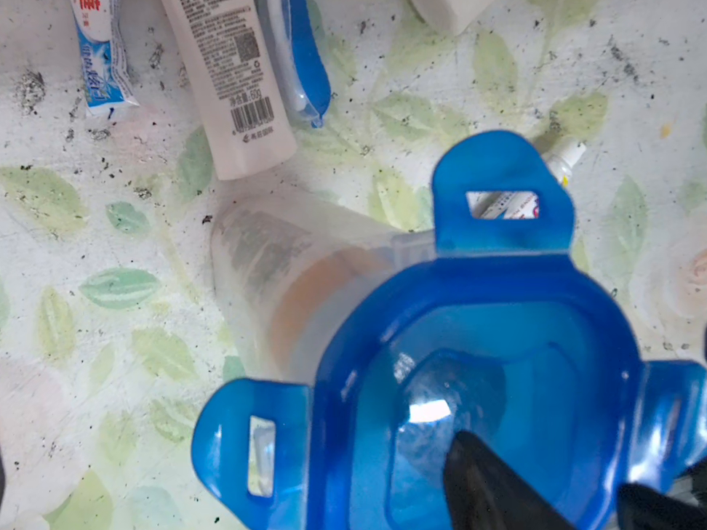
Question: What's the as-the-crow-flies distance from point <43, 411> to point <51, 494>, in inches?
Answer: It comes to 1.7 inches.

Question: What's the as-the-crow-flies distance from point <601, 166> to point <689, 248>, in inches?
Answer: It comes to 3.5 inches.

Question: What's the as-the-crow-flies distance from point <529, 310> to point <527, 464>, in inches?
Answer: It comes to 1.4 inches.

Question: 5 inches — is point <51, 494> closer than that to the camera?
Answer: No

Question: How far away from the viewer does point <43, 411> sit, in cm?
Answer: Around 21.9 centimetres.

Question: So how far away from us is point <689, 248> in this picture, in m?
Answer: That's 0.374 metres.

